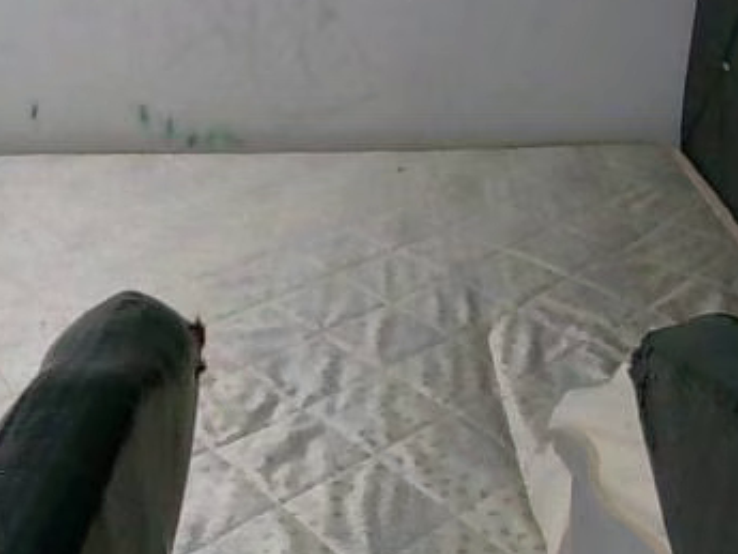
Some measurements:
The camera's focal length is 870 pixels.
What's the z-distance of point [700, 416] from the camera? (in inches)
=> Looks like 3.5 in.
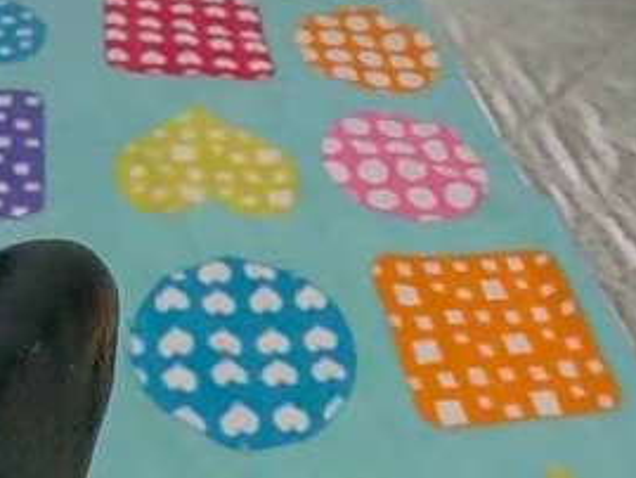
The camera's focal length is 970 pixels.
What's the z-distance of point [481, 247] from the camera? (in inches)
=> Looks like 25.6 in.
